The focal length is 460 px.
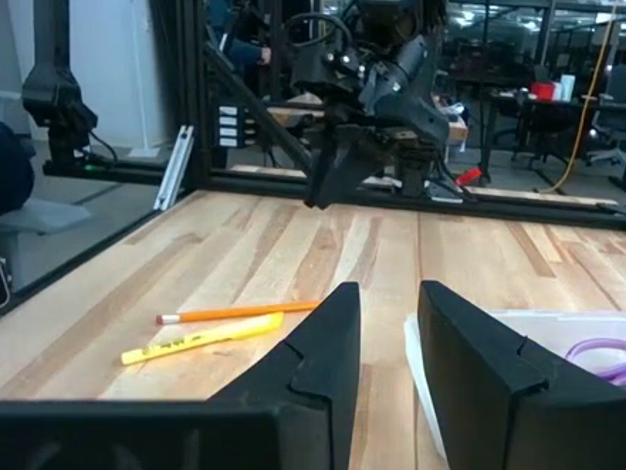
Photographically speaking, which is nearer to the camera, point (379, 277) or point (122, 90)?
point (379, 277)

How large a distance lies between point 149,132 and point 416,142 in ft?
12.480

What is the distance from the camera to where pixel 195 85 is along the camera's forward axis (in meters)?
0.745

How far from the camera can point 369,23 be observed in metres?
0.398

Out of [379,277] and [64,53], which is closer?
[379,277]

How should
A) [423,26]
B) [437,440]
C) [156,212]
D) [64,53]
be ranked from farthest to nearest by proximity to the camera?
[64,53], [156,212], [423,26], [437,440]

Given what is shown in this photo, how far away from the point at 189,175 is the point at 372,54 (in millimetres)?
462

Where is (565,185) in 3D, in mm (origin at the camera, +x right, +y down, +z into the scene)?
(1959, -385, 3406)

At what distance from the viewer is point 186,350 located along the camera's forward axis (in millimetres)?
392

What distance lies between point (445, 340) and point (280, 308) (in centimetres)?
37.5

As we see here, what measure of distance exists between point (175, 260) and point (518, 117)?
11.810 ft

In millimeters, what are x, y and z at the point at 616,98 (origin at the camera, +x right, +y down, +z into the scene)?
(2404, -1079, 3414)

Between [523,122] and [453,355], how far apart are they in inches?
153.85

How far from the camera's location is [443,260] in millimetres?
572

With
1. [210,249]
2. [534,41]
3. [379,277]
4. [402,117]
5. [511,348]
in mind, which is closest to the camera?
[511,348]

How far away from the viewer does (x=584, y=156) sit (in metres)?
3.642

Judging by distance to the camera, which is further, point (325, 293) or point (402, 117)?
point (325, 293)

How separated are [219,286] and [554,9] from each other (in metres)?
4.126

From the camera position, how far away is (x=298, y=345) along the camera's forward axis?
7.4cm

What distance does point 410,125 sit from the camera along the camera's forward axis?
365mm

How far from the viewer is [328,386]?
0.201ft

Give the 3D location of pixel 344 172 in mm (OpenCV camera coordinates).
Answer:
(29, -57, 418)

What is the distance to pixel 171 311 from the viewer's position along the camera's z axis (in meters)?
0.448
